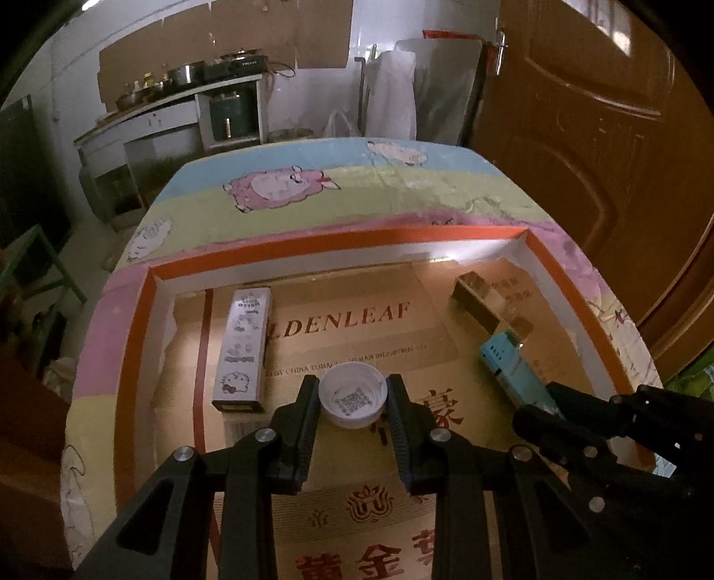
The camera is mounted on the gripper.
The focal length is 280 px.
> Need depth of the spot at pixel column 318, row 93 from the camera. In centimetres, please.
Roughly 137.0 cm from the viewpoint.
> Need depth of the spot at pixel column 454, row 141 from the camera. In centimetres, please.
Roughly 99.5 cm from the viewpoint.
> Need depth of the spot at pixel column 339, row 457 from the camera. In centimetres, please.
Roughly 11.7 cm from the viewpoint.
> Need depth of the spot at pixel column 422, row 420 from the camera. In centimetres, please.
Roughly 8.8 cm from the viewpoint.
